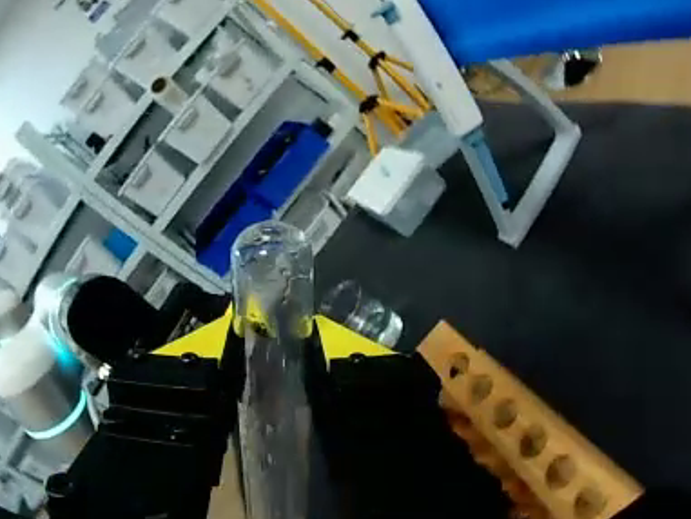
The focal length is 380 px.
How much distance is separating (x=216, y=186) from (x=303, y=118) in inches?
26.94

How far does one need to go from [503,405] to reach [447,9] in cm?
27.1

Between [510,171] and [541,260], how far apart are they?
0.150 metres

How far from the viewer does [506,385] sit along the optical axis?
23.0 centimetres

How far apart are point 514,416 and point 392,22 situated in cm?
28.2

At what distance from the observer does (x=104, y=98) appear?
1.435 m

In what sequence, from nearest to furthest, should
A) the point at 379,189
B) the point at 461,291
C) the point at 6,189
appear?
the point at 461,291, the point at 379,189, the point at 6,189

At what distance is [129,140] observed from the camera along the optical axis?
178.5 cm

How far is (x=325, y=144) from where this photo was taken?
1763mm

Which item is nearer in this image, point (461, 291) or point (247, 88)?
point (461, 291)

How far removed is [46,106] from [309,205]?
1.739 m

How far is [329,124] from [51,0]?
1.916 metres

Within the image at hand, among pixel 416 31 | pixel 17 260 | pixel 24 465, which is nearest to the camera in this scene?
pixel 416 31

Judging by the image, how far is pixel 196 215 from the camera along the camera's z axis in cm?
222.8

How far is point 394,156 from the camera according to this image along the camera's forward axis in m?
0.575

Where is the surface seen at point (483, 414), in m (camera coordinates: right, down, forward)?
(0.094, 0.106, 0.230)

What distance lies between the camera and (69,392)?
33.4cm

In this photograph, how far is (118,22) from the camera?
1615 millimetres

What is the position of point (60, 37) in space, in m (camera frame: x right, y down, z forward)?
(-1.669, -1.264, 1.509)

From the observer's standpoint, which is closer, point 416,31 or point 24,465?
point 416,31

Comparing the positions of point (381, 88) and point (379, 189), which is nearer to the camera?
point (379, 189)

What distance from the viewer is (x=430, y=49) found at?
0.808ft

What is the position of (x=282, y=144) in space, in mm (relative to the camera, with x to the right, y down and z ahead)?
(-349, -640, 2042)
